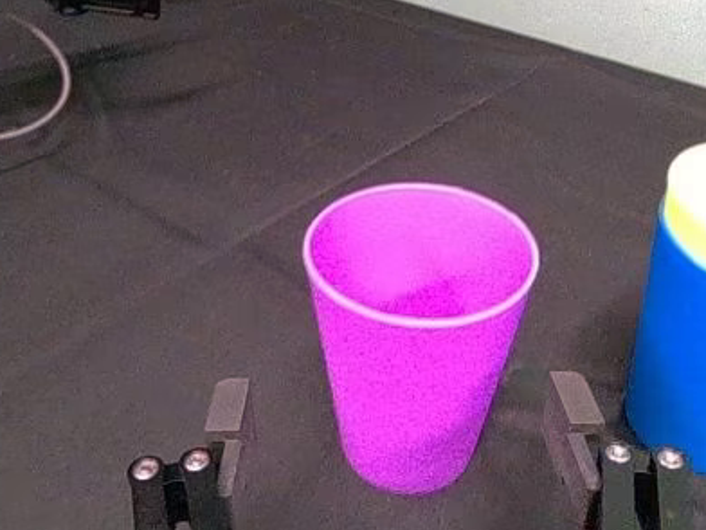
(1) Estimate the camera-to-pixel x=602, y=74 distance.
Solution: 49 cm
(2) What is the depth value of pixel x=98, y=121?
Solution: 43 cm
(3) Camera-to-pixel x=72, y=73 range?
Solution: 49 cm
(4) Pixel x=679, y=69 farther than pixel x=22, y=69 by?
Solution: 24 cm
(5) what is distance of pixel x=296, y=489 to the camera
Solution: 23 cm
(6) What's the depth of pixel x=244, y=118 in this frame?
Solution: 44 cm
